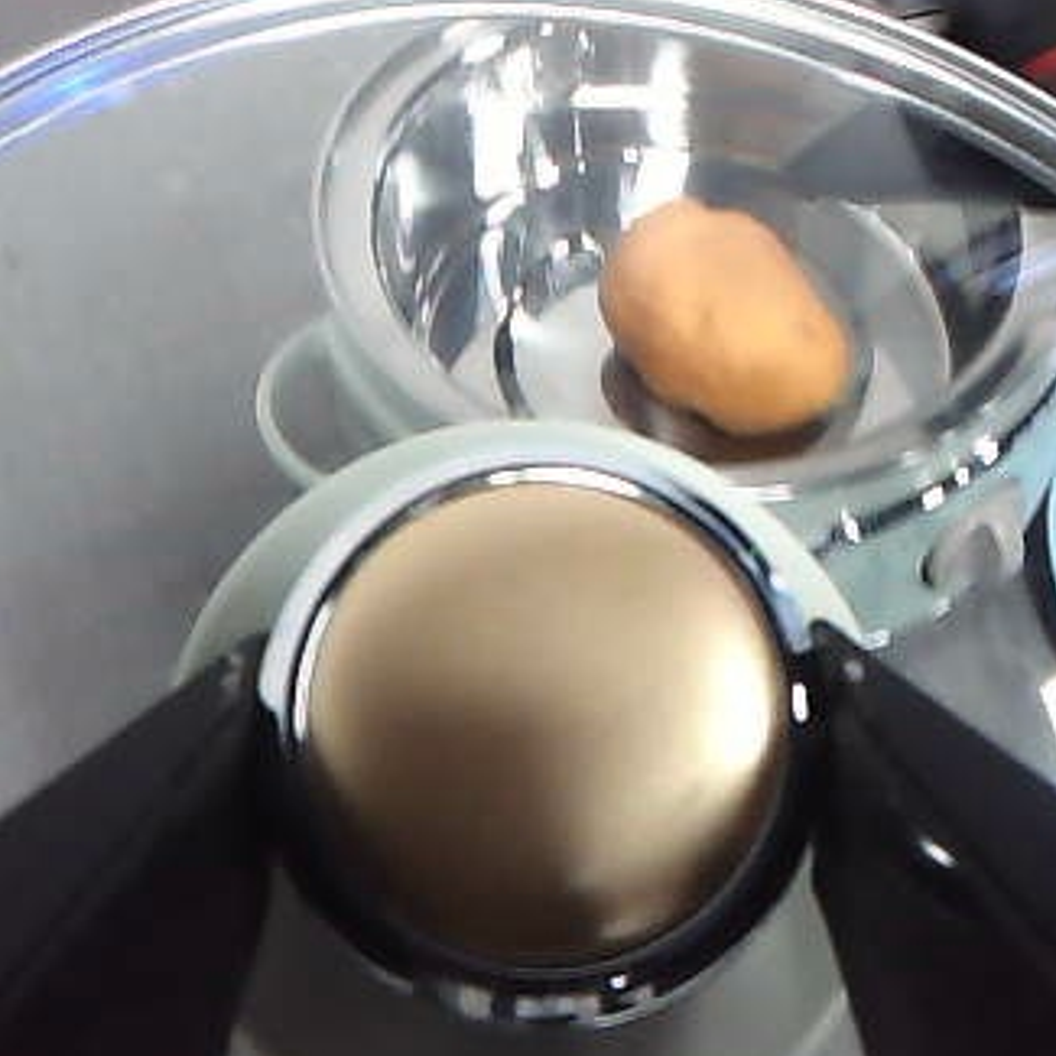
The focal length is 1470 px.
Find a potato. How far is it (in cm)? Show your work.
Location: (722, 313)
Opposite edges: (636, 220), (806, 430)
Span in pixels = sqrt((806 - 636)^2 + (430 - 220)^2) = 270 px
True span: about 8.4 cm
Depth = focal length * true span / span in pixels = 1470 * 8.4 / 270 = 45.7 cm
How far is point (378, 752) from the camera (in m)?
0.11
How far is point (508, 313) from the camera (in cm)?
47.0
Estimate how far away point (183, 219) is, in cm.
62.6
